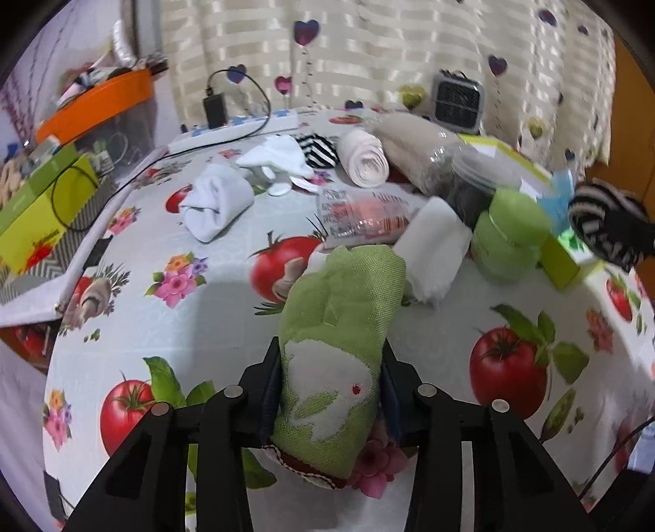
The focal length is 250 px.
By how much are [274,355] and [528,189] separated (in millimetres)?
410

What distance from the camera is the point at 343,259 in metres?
0.119

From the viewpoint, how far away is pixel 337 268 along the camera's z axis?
118 mm

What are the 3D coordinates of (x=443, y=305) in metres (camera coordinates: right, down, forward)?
(0.079, 0.019, 0.158)

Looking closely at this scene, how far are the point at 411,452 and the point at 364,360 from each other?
6.4 centimetres

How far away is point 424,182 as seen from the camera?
0.222 metres

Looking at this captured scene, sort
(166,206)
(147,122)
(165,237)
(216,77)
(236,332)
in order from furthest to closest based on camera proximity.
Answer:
(147,122)
(216,77)
(166,206)
(165,237)
(236,332)

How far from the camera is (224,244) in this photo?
201mm

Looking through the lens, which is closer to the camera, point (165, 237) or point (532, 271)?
point (532, 271)

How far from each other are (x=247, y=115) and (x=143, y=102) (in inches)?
10.54

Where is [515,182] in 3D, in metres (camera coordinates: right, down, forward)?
(0.165, -0.084, 0.163)

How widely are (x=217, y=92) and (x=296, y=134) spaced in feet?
0.795

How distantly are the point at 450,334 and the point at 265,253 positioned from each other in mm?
146

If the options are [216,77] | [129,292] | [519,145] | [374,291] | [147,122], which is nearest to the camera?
[374,291]

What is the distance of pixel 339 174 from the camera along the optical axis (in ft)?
0.884

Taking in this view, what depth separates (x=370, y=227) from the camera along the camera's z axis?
0.185 metres

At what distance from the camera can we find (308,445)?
2.92 inches

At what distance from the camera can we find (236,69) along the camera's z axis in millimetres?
373

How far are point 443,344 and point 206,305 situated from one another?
0.158 meters

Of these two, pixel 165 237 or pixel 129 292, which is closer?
pixel 129 292

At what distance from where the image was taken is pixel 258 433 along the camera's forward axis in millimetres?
64

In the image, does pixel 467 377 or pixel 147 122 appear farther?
pixel 147 122

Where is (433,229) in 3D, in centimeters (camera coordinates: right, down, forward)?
(8.0, -3.6, 17.5)
